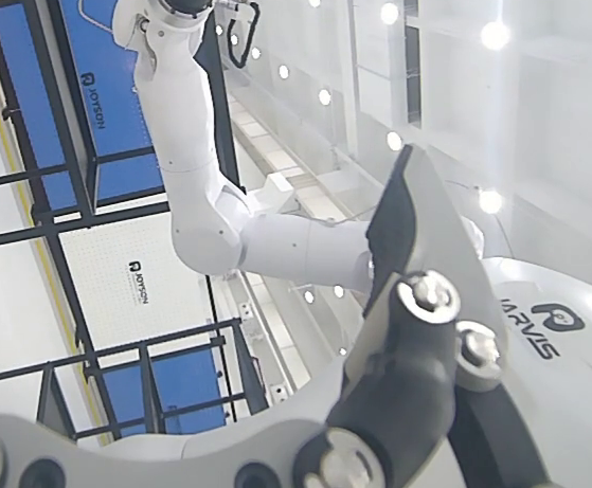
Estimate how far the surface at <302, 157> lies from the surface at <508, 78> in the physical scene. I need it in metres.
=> about 2.648 metres
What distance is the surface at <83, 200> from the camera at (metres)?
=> about 1.026 metres
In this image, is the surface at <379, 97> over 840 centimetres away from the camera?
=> nope
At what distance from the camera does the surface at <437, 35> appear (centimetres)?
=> about 484.4 centimetres
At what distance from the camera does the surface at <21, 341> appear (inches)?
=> about 102.2 inches
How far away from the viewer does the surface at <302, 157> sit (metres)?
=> about 6.577 metres
